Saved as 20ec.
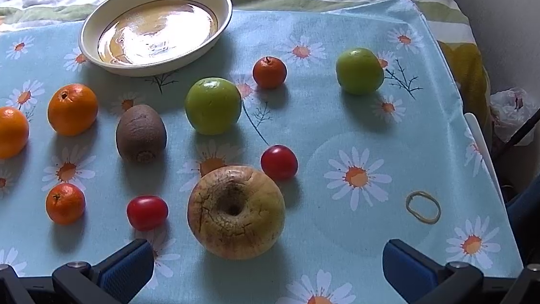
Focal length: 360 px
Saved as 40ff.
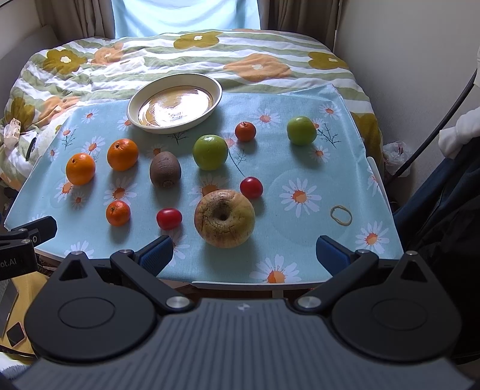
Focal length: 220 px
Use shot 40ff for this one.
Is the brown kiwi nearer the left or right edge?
Left
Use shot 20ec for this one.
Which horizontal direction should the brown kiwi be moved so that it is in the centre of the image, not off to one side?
Right
